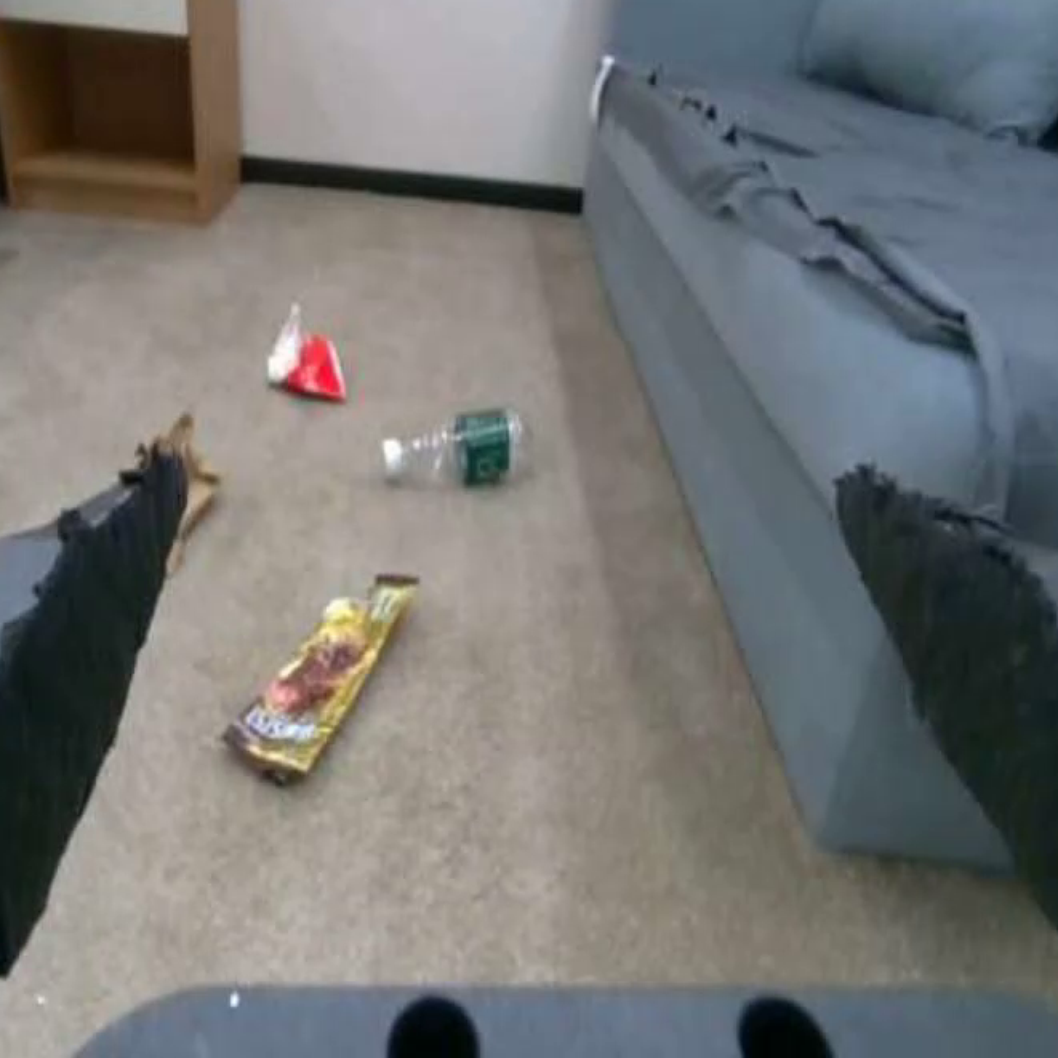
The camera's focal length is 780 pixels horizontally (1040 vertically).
- Next: overall length of the gold snack wrapper. Answer in millimetres. Just the number.
= 204
